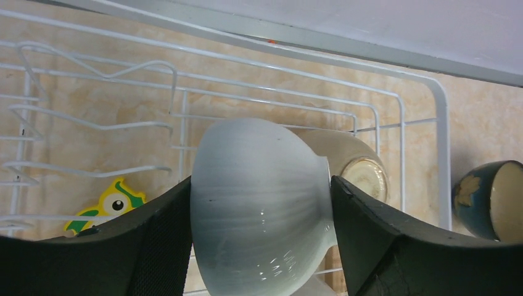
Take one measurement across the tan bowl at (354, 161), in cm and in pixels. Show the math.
Physical size ~ 8.9 cm
Edge pixels: (301, 132), (387, 179)
Apparent size = sqrt((387 - 301)**2 + (179 - 132)**2) = 98 px
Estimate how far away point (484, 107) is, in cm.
46.1
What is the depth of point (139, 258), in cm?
7.5
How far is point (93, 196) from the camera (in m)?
0.219
